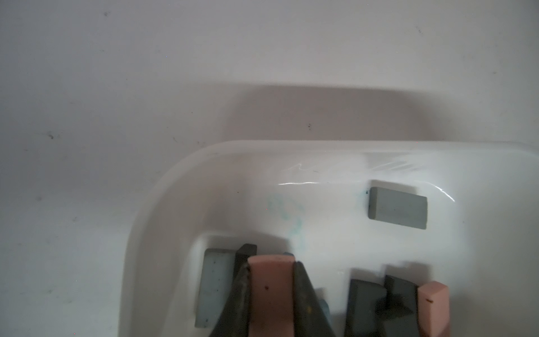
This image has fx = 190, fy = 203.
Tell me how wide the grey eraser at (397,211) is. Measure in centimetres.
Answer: about 2.4 centimetres
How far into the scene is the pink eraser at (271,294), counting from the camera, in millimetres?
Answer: about 81 millimetres
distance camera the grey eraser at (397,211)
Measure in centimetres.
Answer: about 14.8 centimetres
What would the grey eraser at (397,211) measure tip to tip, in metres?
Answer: about 0.050 metres
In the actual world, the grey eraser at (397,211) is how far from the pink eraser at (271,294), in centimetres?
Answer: about 12.2 centimetres
